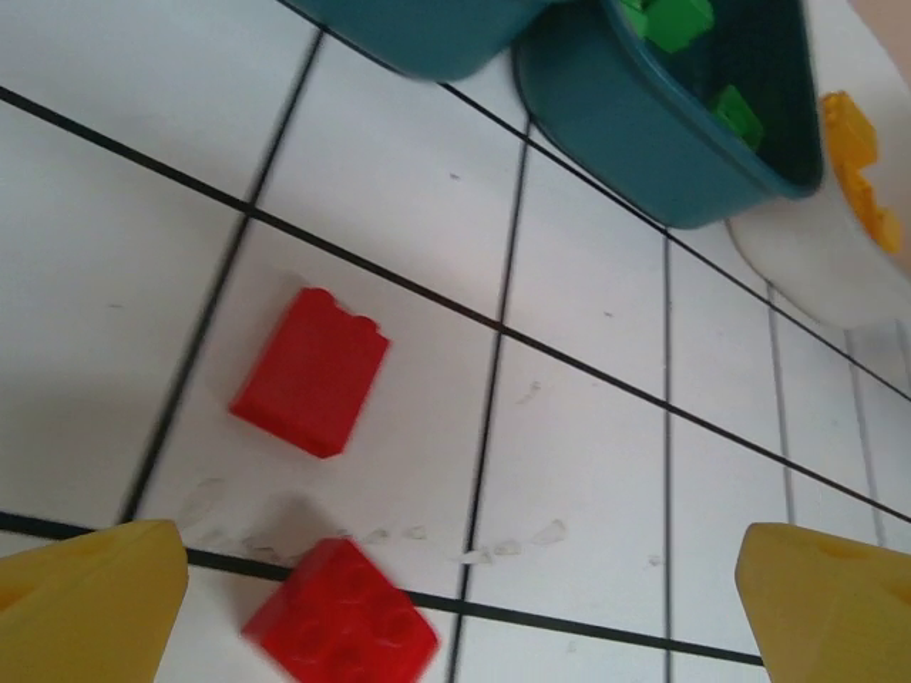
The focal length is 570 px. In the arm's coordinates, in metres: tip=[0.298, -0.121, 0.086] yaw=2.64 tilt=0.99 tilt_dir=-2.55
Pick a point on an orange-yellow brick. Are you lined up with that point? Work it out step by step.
Orange-yellow brick: pixel (849, 131)
Spot straight below the gripper: (315, 554)
Offset right in the image ≈ 0.282 m
Offset up in the image ≈ 0.235 m
Image right, in the arm's axes = (cos(yaw), sin(yaw)) = (cos(2.64), sin(2.64)) = (-0.877, 0.481)
Image up, in the arm's axes = (-sin(yaw), cos(yaw)) = (-0.481, -0.877)
Move = offset right * image right + offset up * image up = 0.282 * (-0.877, 0.481) + 0.235 * (-0.481, -0.877) = (-0.360, -0.070) m
Goal = tip + move = (0.298, -0.121) + (-0.360, -0.070) = (-0.062, -0.191) m
Distance to move = sqrt((-0.360)^2 + (-0.070)^2) = 0.367 m
Lined up (within 0.02 m)? 0.367 >= 0.02, so no
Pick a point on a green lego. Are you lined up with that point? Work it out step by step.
Green lego: pixel (729, 106)
Spot straight below the gripper: (315, 554)
Offset right in the image ≈ 0.191 m
Offset up in the image ≈ 0.222 m
Image right, in the arm's axes = (cos(yaw), sin(yaw)) = (cos(2.64), sin(2.64)) = (-0.877, 0.481)
Image up, in the arm's axes = (-sin(yaw), cos(yaw)) = (-0.481, -0.877)
Move = offset right * image right + offset up * image up = 0.191 * (-0.877, 0.481) + 0.222 * (-0.481, -0.877) = (-0.274, -0.103) m
Goal = tip + move = (0.298, -0.121) + (-0.274, -0.103) = (0.024, -0.224) m
Distance to move = sqrt((-0.274)^2 + (-0.103)^2) = 0.293 m
Lined up (within 0.02 m)? 0.293 >= 0.02, so no
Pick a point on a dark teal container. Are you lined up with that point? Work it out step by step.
Dark teal container: pixel (618, 103)
Spot straight below the gripper: (315, 554)
Offset right in the image ≈ 0.101 m
Offset up in the image ≈ 0.176 m
Image right, in the arm's axes = (cos(yaw), sin(yaw)) = (cos(2.64), sin(2.64)) = (-0.877, 0.481)
Image up, in the arm's axes = (-sin(yaw), cos(yaw)) = (-0.481, -0.877)
Move = offset right * image right + offset up * image up = 0.101 * (-0.877, 0.481) + 0.176 * (-0.481, -0.877) = (-0.173, -0.106) m
Goal = tip + move = (0.298, -0.121) + (-0.173, -0.106) = (0.125, -0.227) m
Distance to move = sqrt((-0.173)^2 + (-0.106)^2) = 0.203 m
Lined up (within 0.02 m)? 0.203 >= 0.02, so no
